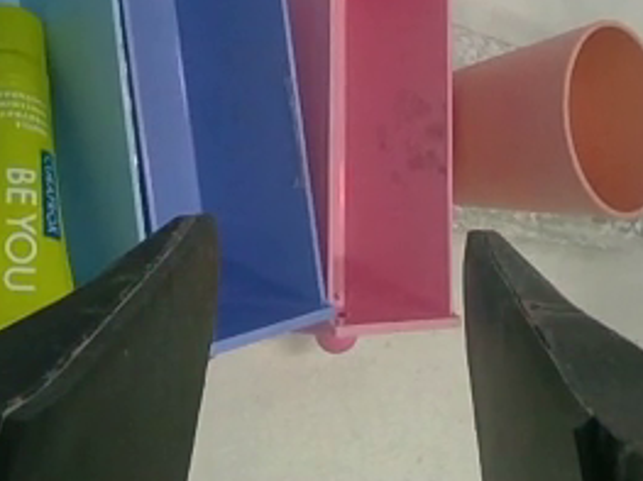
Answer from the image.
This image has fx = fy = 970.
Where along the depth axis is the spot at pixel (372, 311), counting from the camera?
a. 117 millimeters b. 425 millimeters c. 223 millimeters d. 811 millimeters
b.
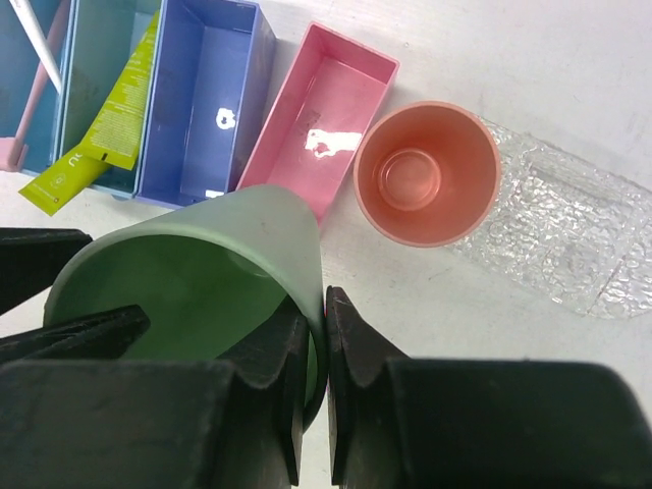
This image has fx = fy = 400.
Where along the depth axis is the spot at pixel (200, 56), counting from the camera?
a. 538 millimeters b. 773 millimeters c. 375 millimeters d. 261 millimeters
c.
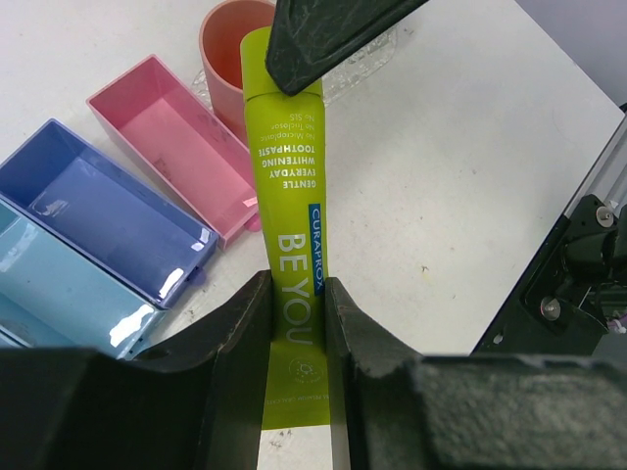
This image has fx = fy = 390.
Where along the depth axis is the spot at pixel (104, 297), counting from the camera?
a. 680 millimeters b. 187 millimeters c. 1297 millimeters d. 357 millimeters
d.
